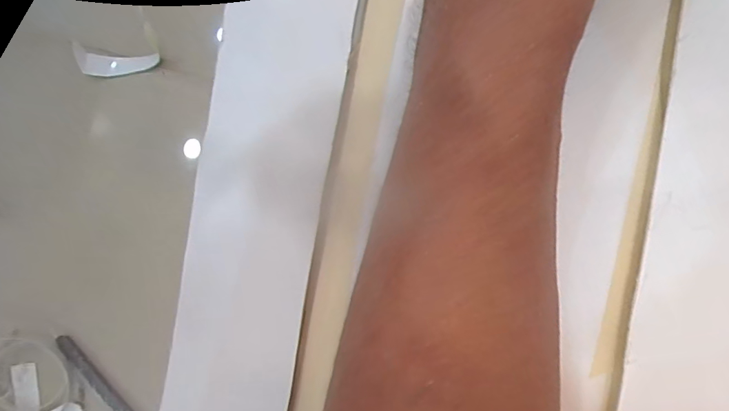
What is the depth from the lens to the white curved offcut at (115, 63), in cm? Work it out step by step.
Edge pixels: (72, 52), (159, 63)
Actual size across the line of sight ≈ 9.3 cm
Size in pixels = sqrt((159 - 72)^2 + (63 - 52)^2) = 88 px
Focal length ≈ 430 px
Depth = focal length * actual size / size in pixels = 430 * 9.3 / 88 = 45.4 cm
